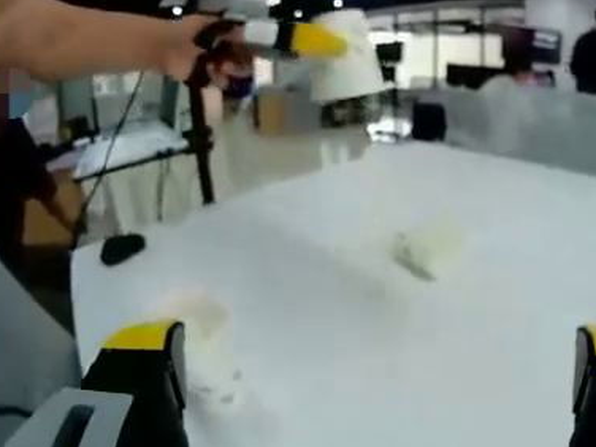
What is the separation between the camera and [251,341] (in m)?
0.371

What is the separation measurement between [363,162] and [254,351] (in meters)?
0.761

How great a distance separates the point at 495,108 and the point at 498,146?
13.9 cm

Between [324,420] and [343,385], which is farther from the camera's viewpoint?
[343,385]

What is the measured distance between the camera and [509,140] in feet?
3.132

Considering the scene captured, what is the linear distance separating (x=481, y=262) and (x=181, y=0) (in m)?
6.196

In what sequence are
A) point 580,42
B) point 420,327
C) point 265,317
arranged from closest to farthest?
1. point 420,327
2. point 265,317
3. point 580,42

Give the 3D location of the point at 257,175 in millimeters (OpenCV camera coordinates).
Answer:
(-465, -534, 3778)

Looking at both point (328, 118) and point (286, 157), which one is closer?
point (286, 157)

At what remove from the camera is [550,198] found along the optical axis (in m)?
0.620

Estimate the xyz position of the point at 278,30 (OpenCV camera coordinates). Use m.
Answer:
(-0.026, -0.171, 0.269)

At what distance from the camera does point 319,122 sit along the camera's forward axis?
5.542 meters

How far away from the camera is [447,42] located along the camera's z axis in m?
4.672

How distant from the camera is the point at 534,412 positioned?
21.4 cm

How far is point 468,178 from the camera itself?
2.604 feet

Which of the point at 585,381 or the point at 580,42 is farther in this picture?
the point at 580,42

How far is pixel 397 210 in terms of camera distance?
66.0 cm

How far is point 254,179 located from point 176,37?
333.1cm

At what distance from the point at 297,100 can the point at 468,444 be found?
18.116ft

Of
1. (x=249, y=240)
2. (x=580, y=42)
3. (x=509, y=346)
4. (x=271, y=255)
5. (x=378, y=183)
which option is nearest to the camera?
(x=509, y=346)

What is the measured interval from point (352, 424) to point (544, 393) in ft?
0.604

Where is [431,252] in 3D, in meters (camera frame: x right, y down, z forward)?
(0.193, 0.046, 0.462)

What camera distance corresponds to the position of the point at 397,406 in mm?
267
